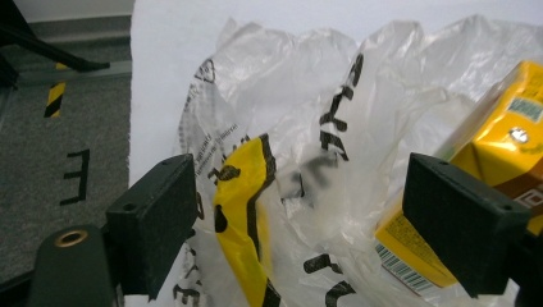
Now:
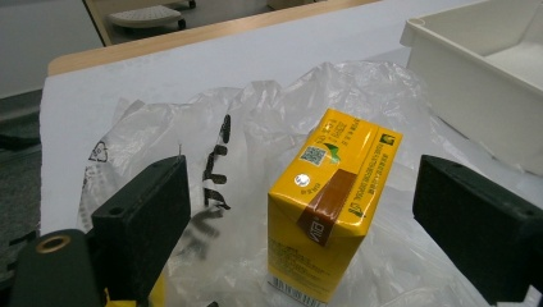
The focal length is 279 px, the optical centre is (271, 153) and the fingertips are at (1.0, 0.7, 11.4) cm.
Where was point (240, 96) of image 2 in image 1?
[377, 35]
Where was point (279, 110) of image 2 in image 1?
[421, 60]
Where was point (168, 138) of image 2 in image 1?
[282, 71]
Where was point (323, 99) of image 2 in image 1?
[463, 59]
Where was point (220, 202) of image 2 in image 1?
[341, 151]
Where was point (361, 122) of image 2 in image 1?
out of view
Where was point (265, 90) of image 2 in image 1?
[413, 32]
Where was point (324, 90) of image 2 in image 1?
[467, 48]
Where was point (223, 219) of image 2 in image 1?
[337, 170]
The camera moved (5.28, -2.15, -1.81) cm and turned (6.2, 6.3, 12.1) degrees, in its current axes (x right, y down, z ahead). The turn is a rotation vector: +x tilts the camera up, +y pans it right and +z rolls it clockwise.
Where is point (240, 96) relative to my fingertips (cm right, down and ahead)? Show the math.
Match in image 1: (377, 35)
Lens distortion: small
Corrected for the turn = (377, 35) rotated by (-6.2, -6.3, -12.1) degrees = (318, 57)
Disparity in x = 318 - 240 = 78 px
Pixels from centre = 318 - 271 = 47 px
Depth = (focal length * move right - pixels from centre * move ahead) / disparity = (279 * 5.28 - 47 * (-1.81)) / 78 = (1473.12 - (-85.07)) / 78 = 1558.19 / 78 = 20.0 cm
Right of the camera = (x - centre x) * depth / focal length = (240 - 271) * 20.0 / 279 = -2.2 cm
Down from the camera = (y - centre y) * depth / focal length = (96 - 153) * 20.0 / 279 = -4.1 cm
Offset = (right, down, depth) - fingertips = (-2.2, -4.1, 20.0) - (1.0, 0.7, 11.4) = (-3.2, -4.8, 8.6) cm
Would the fingertips close on that exact spot? no
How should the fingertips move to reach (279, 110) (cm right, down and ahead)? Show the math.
Match in image 1: (421, 60)
Lens distortion: small
Corrected for the turn = (421, 60) rotated by (-6.2, -6.3, -12.1) degrees = (362, 72)
Disparity in x = 362 - 279 = 83 px
Pixels from centre = 362 - 271 = 91 px
Depth = (focal length * move right - pixels from centre * move ahead) / disparity = (279 * 5.28 - 91 * (-1.81)) / 83 = (1473.12 - (-164.71)) / 83 = 1637.83 / 83 = 19.7 cm
Right of the camera = (x - centre x) * depth / focal length = (279 - 271) * 19.7 / 279 = 0.6 cm
Down from the camera = (y - centre y) * depth / focal length = (110 - 153) * 19.7 / 279 = -3.0 cm
Offset = (right, down, depth) - fingertips = (0.6, -3.0, 19.7) - (1.0, 0.7, 11.4) = (-0.4, -3.7, 8.3) cm
Would the fingertips close on that exact spot? no
